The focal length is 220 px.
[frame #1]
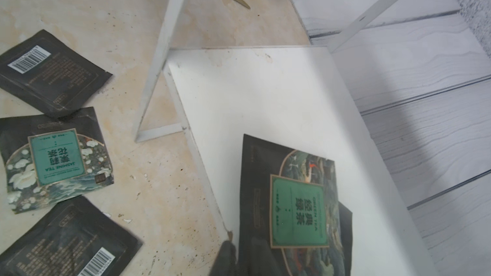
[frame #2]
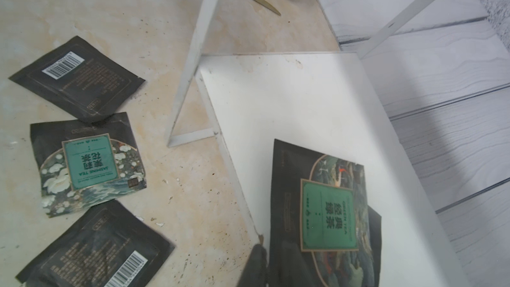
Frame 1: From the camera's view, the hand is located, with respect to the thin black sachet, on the right.
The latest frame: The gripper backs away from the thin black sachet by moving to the right.
